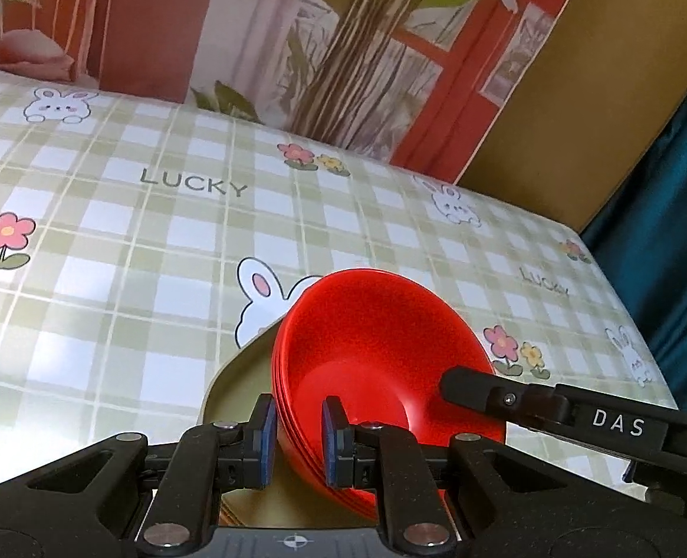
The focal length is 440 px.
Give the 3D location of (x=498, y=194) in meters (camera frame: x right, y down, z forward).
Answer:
(0.250, -0.135, 0.669)

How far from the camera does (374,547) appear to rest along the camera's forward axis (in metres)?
0.056

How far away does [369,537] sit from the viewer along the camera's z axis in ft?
0.194

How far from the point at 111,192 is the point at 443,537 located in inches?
13.07

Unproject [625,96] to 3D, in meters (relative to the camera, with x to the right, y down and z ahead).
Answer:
(0.446, -0.285, 0.542)

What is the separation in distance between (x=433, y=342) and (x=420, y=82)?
40.0 cm

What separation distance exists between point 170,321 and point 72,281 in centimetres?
7.0

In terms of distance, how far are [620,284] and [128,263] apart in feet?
2.488

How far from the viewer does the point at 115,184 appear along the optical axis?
31.1 cm

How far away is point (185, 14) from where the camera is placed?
1.296 ft

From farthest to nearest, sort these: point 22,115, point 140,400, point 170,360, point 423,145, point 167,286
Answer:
point 423,145 > point 22,115 > point 167,286 > point 170,360 > point 140,400

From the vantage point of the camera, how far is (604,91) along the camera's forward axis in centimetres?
53.8

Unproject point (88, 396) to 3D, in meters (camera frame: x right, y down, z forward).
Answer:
(-0.133, 0.062, 0.198)

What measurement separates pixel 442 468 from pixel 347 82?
49.8cm

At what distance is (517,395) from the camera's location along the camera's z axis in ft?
0.585

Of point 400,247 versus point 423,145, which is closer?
point 400,247

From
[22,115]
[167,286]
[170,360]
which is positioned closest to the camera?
[170,360]

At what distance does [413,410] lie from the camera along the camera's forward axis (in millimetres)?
213

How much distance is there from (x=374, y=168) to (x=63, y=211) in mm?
347

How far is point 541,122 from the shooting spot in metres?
0.576

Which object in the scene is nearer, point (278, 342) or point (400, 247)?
point (278, 342)

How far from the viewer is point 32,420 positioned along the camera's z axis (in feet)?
0.571

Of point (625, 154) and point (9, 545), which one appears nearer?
point (9, 545)
